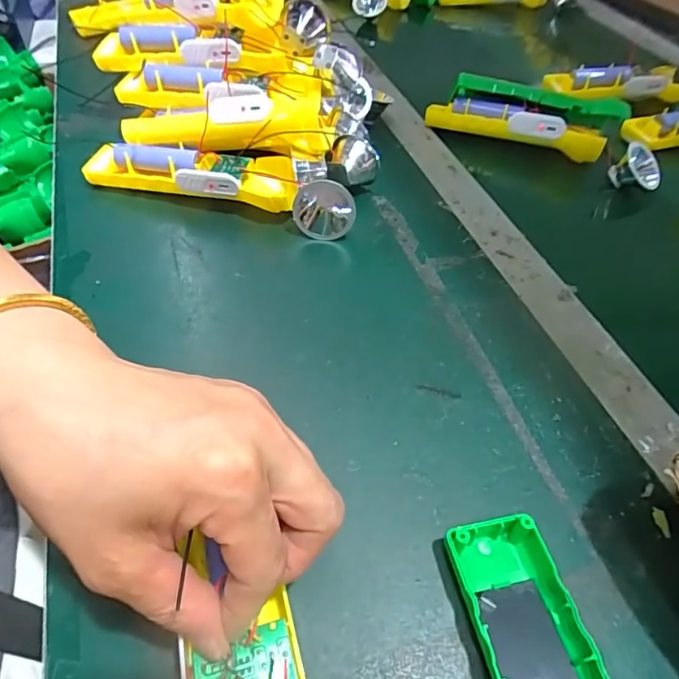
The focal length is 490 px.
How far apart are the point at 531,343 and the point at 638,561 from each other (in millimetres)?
135

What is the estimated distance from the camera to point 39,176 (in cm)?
57.7

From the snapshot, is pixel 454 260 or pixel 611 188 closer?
pixel 454 260

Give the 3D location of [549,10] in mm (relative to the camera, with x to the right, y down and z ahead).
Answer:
(333, -522, 780)

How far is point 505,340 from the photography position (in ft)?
1.042

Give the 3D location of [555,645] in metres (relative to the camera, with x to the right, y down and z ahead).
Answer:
(0.091, 0.129, 0.208)

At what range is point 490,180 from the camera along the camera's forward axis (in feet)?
1.696

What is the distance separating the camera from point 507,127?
46.8 centimetres

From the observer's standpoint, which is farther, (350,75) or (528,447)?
(350,75)

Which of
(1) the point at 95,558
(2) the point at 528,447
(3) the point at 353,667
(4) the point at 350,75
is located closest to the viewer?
(1) the point at 95,558

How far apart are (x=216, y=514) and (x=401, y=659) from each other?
0.394ft

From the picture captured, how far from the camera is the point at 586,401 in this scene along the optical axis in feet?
0.970

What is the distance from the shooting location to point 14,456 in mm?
147

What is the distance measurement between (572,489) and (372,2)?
670 mm

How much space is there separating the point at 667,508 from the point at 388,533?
5.77 inches

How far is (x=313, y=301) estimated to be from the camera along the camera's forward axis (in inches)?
13.15

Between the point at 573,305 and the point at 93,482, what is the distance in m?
0.318

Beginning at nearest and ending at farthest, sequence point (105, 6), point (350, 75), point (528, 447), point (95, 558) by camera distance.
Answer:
point (95, 558)
point (528, 447)
point (350, 75)
point (105, 6)

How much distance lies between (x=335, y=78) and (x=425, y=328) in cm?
24.0

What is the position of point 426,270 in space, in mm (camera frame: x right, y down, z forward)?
(64, -51, 360)

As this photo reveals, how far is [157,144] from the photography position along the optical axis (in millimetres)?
382

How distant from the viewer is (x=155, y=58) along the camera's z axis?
0.405m

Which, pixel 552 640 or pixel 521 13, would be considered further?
pixel 521 13
